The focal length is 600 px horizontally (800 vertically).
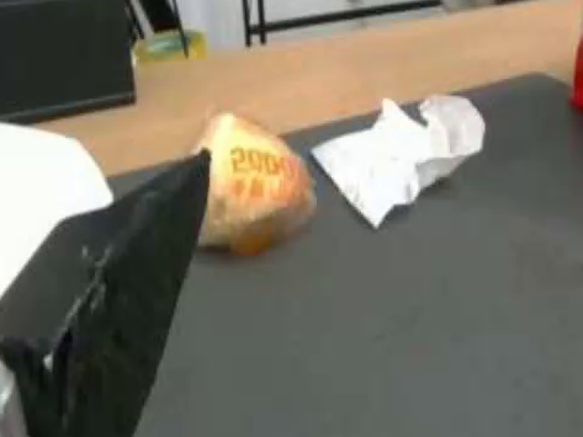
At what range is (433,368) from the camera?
0.310 metres

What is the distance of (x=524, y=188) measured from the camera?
44.6 centimetres

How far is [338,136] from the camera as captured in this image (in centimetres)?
53.9

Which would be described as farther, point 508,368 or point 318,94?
point 318,94

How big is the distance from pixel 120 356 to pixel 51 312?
1.4cm

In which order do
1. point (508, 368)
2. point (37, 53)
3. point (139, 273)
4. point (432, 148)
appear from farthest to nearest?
point (37, 53)
point (432, 148)
point (508, 368)
point (139, 273)

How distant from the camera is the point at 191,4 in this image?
2.953 metres

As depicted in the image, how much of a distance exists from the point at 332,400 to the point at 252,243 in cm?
11.8

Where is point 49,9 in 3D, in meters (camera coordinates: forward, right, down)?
(0.581, -0.216, -0.144)

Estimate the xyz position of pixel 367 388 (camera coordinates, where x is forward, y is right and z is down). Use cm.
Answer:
(30.4, 4.0, 6.5)

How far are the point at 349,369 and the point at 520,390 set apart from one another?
89 millimetres

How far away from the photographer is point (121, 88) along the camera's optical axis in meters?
0.627

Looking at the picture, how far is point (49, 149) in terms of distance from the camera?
0.298 metres

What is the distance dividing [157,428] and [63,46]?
0.385 meters

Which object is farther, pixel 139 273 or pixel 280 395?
pixel 280 395

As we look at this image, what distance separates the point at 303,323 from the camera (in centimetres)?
34.8

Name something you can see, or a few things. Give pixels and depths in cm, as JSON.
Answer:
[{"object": "tissue", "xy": [399, 152], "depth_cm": 45.3}]

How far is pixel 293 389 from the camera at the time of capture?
309 mm
